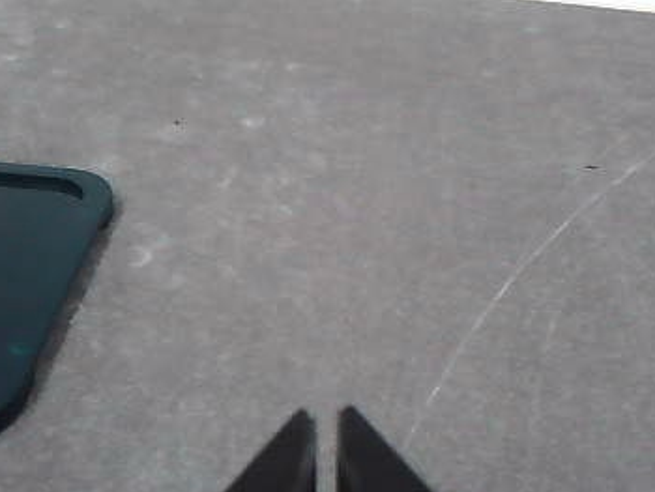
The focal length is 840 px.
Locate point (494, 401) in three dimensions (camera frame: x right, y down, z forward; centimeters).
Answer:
(5.9, 5.5, 30.1)

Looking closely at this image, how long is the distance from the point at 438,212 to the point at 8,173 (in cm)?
20.0

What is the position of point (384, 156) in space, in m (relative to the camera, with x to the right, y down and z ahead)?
(0.030, -0.048, 0.447)

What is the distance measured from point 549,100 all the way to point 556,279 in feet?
0.651

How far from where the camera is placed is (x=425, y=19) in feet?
2.082

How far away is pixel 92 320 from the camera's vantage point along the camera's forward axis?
0.314 metres

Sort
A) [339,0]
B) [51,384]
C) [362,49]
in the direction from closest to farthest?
[51,384]
[362,49]
[339,0]

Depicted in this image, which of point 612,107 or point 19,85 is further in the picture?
point 612,107

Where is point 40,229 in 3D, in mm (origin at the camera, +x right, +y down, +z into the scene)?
(-120, -7, 351)

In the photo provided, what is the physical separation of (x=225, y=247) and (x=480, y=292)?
0.110 metres

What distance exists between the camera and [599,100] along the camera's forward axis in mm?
539

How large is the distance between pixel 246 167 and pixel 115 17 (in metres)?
0.215

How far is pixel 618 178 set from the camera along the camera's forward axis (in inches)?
17.81

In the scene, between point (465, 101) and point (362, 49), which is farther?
point (362, 49)

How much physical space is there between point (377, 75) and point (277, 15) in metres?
0.114

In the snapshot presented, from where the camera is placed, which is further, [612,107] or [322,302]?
[612,107]

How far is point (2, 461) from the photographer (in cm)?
25.7

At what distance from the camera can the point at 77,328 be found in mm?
310

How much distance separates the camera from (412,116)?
49.1 cm

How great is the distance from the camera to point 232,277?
0.345 metres

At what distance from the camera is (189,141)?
0.438 metres

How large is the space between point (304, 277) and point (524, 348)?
93mm

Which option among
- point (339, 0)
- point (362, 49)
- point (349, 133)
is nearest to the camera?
point (349, 133)
